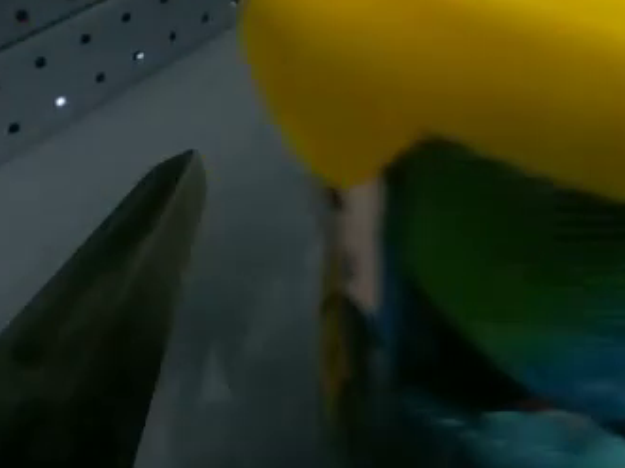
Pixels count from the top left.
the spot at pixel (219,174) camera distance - 29 centimetres
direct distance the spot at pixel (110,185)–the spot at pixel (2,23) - 8 centimetres
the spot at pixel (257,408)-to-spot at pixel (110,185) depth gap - 7 centimetres
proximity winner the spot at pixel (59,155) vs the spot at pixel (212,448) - The spot at pixel (212,448)
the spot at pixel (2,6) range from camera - 28 centimetres
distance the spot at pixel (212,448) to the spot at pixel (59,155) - 17 centimetres
